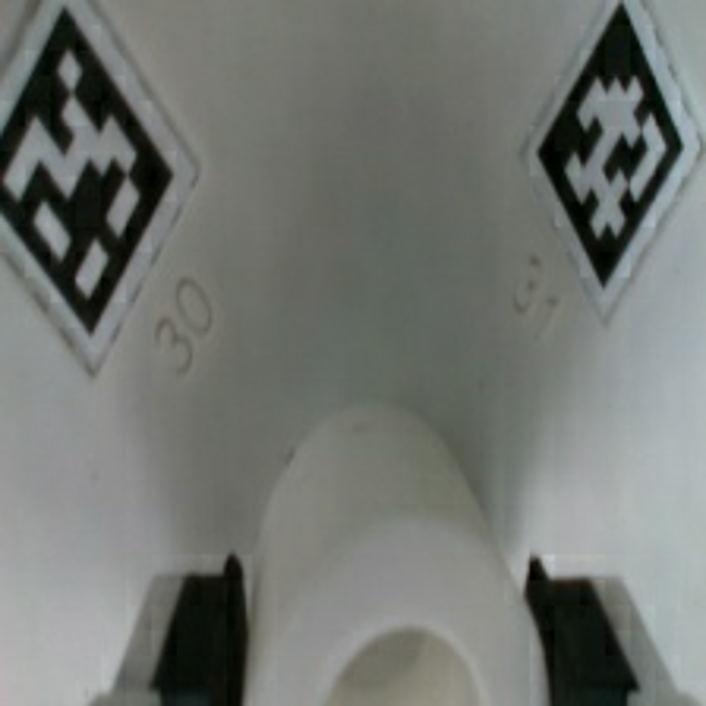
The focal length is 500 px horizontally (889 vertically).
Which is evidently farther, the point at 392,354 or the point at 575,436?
the point at 575,436

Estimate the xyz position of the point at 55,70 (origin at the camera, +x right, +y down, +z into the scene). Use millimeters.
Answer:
(-64, -33, 106)

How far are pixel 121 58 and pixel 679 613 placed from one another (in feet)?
0.522

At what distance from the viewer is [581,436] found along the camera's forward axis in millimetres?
126

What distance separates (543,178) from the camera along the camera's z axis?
4.50 inches

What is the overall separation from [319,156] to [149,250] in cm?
4.1

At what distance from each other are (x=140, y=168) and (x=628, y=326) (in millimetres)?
116

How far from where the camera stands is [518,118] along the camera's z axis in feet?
0.366

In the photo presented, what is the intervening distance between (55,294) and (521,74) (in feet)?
0.356

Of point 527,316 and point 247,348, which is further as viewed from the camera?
point 527,316

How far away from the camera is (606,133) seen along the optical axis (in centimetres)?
11.3

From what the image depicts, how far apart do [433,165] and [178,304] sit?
0.058m

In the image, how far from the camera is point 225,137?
0.362 feet

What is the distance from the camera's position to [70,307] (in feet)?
0.376

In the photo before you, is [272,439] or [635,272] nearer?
[272,439]

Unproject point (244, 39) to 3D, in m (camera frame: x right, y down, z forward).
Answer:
(-0.024, -0.037, 0.107)

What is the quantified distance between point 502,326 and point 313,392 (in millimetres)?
50

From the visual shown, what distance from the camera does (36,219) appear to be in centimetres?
11.1

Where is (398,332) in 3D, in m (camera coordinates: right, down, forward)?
(0.008, -0.002, 0.095)

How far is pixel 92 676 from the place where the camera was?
0.103 meters

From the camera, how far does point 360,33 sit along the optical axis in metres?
0.108
